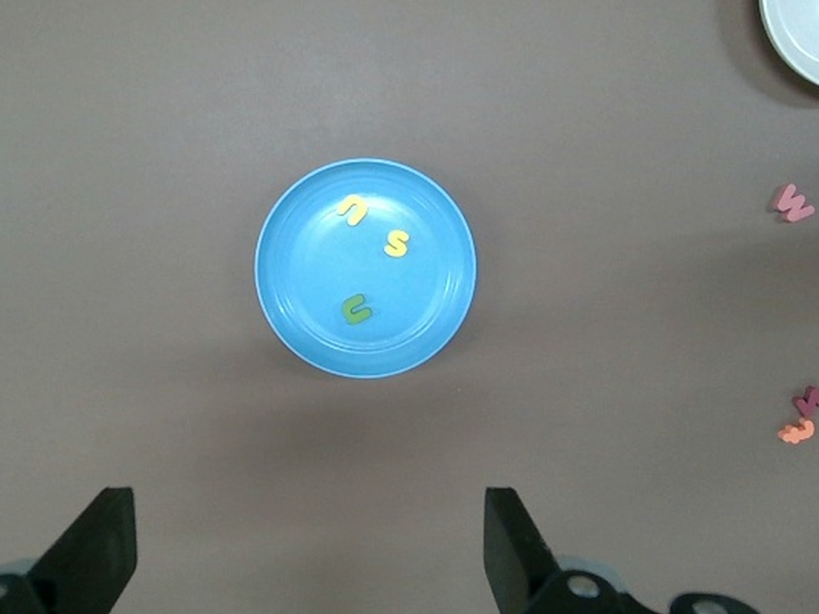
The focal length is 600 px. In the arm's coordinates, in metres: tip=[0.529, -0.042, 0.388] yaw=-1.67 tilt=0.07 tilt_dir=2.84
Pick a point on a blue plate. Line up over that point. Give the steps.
Blue plate: pixel (366, 258)
Going straight down, the gripper lands at: (343, 279)
Gap right in the picture ≈ 0.021 m
Gap up in the picture ≈ 0.020 m
Picture right, in the arm's axes = (cos(yaw), sin(yaw)) = (cos(-1.67), sin(-1.67)) = (-0.099, -0.995)
Picture up, in the arm's axes = (-sin(yaw), cos(yaw)) = (0.995, -0.099)
Move = gap right × picture right + gap up × picture up = 0.021 × (-0.099, -0.995) + 0.020 × (0.995, -0.099) = (0.018, -0.023) m
New position = tip + move = (0.529, -0.042) + (0.018, -0.023) = (0.547, -0.065) m
Distance to move = √(0.018² + (-0.023)²) = 0.029 m
Lined up before the move (within 0.02 m)? 0.029 ≥ 0.02, so no
